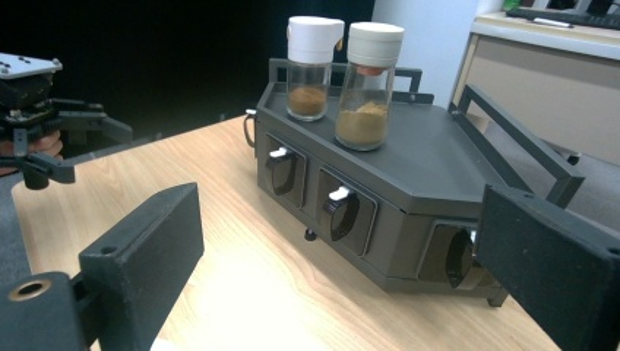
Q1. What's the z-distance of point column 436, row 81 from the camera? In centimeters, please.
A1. Roughly 172.0 cm from the viewpoint.

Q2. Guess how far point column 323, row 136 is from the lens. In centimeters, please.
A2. It's roughly 42.6 cm from the lens.

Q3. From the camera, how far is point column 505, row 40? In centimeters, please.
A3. 142.2 cm.

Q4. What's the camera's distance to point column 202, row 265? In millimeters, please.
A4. I'd say 411 mm.

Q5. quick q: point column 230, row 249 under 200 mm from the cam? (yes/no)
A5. no

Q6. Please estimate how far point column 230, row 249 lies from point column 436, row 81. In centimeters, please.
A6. Around 163.5 cm, point to point.

